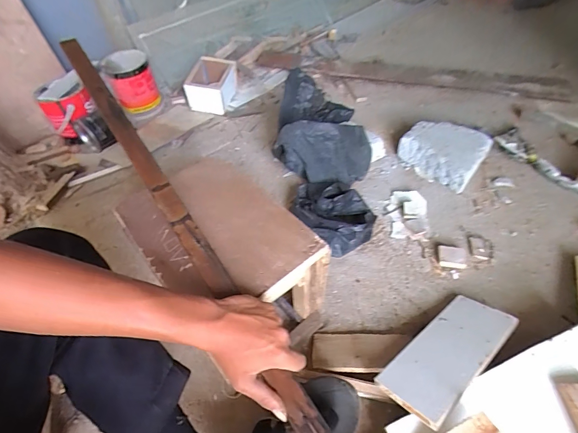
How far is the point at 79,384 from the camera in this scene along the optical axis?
43.0cm

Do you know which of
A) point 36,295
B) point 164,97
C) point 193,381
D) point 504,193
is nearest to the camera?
point 36,295

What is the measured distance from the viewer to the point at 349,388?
0.507 m

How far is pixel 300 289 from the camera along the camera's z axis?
0.536 m

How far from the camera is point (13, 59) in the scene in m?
0.983

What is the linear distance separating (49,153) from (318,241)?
0.961 meters

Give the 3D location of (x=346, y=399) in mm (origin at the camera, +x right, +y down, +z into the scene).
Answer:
(84, 268, 500)

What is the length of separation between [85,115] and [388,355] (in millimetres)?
1025

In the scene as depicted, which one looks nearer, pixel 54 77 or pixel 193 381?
pixel 193 381

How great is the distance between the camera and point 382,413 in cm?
55.0

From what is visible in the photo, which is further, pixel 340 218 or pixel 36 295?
pixel 340 218

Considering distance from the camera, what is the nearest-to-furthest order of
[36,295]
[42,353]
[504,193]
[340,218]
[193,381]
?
[36,295] < [42,353] < [193,381] < [340,218] < [504,193]

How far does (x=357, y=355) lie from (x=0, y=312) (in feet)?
1.646

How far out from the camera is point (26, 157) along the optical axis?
1.032 meters

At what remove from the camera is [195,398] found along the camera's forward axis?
23.04 inches

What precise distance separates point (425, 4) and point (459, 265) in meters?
1.645

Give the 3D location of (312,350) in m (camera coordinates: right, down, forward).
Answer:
(0.042, 0.240, 0.612)

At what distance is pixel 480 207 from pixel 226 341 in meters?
0.720

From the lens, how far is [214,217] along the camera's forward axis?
22.67 inches

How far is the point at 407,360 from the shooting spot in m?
0.558

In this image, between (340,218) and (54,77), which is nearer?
(340,218)

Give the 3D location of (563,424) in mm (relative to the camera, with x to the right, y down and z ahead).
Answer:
(384, 293, 481)

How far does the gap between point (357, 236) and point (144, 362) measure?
1.520 ft
